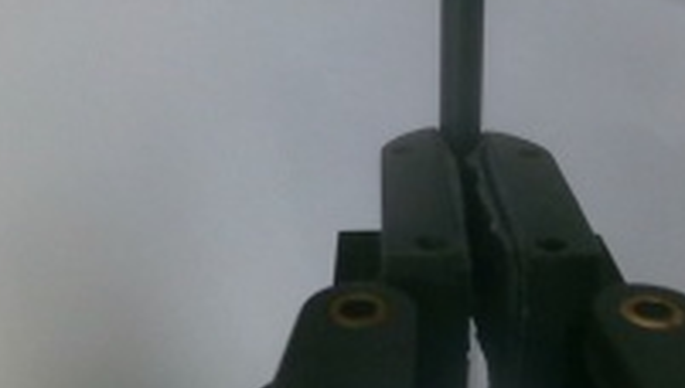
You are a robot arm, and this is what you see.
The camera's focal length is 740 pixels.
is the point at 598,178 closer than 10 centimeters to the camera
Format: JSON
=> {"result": false}
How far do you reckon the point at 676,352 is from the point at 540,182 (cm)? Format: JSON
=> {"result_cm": 2.8}
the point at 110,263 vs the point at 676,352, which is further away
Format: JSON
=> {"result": "point at 110,263"}
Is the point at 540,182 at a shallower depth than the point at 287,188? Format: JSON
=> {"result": true}
